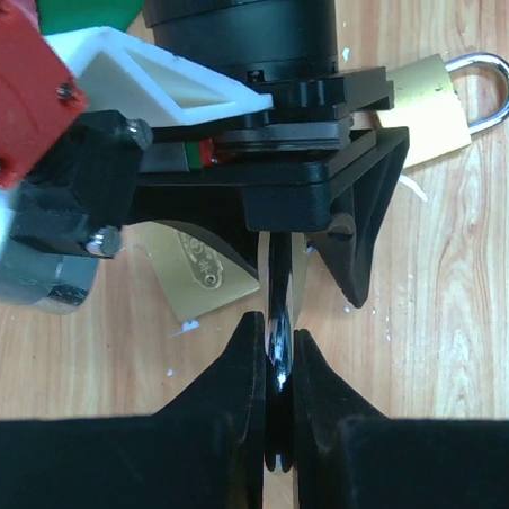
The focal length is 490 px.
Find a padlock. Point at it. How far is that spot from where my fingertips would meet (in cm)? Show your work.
Where the fingertips would meet: at (286, 335), depth ≈ 14.9 cm
Padlock: at (428, 112), depth ≈ 23.3 cm
Forward = object depth - fingertip depth = 23.3 - 14.9 = 8.4 cm
Right of the fingertips ≈ 6.8 cm
Down from the fingertips ≈ -9.7 cm
Total distance = sqrt(forward^2 + right^2 + down^2) = sqrt(8.4^2 + 6.8^2 + (-9.7)^2) = 14.5 cm
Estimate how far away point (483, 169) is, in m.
0.248
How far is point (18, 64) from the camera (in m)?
0.074
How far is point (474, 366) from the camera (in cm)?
25.1
